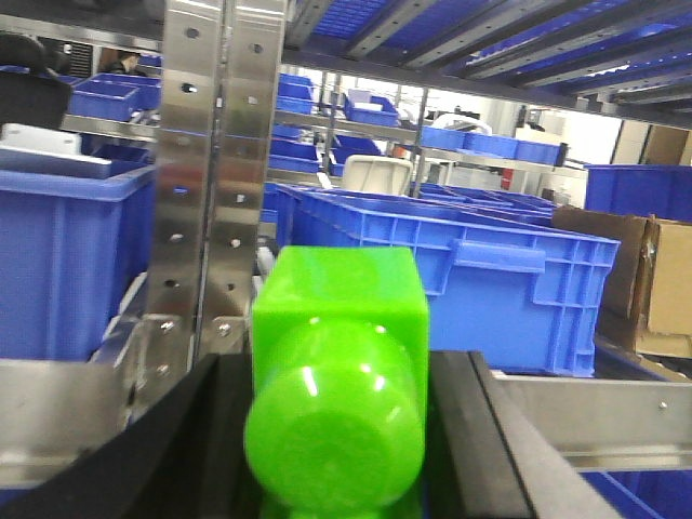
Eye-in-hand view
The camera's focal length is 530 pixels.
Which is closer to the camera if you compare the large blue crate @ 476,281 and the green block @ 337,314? The green block
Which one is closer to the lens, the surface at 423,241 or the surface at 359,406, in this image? The surface at 359,406
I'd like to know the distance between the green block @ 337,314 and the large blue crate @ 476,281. 51.7 cm
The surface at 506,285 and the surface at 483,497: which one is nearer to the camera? The surface at 483,497
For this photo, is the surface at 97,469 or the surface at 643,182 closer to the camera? The surface at 97,469
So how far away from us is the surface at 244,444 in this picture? 8.8 cm
